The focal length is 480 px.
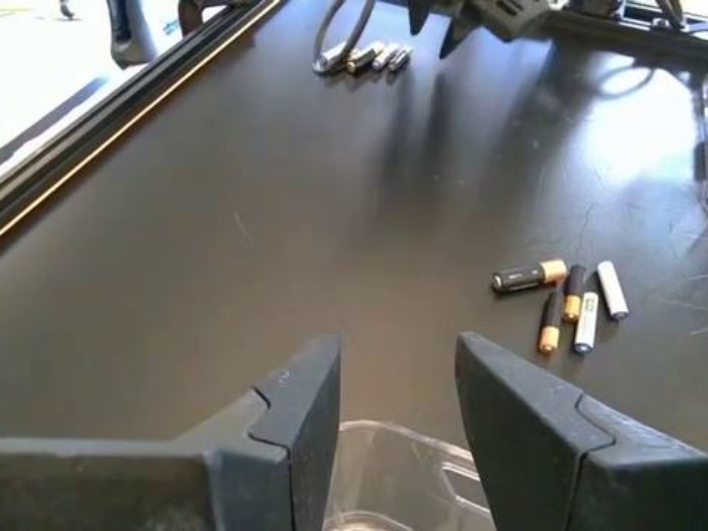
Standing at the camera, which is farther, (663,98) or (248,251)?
(663,98)

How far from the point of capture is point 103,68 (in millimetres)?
2073

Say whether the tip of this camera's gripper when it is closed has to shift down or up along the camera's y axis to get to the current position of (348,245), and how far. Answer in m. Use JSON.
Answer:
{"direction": "up", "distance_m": 0.035}

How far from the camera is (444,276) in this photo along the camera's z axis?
0.335m

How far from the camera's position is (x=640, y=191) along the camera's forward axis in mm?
400

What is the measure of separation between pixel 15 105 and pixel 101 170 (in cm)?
196.5

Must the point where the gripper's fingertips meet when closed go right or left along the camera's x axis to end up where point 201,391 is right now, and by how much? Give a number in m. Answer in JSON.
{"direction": "left", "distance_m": 0.096}

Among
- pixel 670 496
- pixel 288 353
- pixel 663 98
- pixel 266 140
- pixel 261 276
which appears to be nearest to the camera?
pixel 670 496

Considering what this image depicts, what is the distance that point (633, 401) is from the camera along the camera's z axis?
28.4 cm

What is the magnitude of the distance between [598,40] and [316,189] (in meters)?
0.409

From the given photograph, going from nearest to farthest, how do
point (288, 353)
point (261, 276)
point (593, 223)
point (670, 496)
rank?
point (670, 496) → point (288, 353) → point (261, 276) → point (593, 223)

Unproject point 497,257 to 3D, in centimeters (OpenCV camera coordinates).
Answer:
(10.4, -0.6, 34.8)

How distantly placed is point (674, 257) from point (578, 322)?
0.360 feet

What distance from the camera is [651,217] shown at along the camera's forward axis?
1.251 feet

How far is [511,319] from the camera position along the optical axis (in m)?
0.315

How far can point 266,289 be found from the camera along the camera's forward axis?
1.049ft

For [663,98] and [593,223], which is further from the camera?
[663,98]

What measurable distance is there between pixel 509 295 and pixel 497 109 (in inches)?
8.72

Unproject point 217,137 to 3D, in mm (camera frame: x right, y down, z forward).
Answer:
(-121, -112, 418)

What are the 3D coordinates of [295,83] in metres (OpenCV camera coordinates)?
(-0.059, -0.182, 0.478)

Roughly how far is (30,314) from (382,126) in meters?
0.317

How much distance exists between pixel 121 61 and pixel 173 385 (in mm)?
2329

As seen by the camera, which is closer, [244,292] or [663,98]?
[244,292]

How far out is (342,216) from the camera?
0.366m

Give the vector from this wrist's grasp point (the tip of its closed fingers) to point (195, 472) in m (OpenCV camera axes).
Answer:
(-0.018, -0.005, -0.076)

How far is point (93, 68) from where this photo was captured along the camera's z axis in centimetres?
206.8

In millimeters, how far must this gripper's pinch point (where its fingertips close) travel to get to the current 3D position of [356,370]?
183
